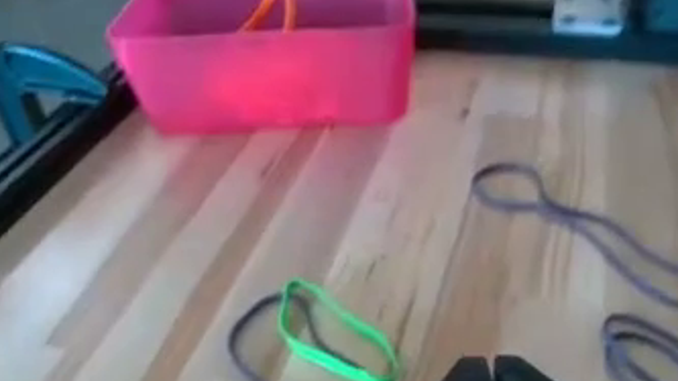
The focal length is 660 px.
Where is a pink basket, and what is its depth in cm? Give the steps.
Pixel: (220, 78)
Edges: (118, 55), (412, 38)
Size in pixels = sqrt((412 - 118)^2 + (55 - 38)^2) = 294 px
Real size ≈ 17.3 cm
Distance from the camera = focal length * real size / size in pixels = 660 * 17.3 / 294 = 38.8 cm
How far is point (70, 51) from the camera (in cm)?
256.9
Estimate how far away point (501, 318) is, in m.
0.303
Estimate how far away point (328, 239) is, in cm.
34.7
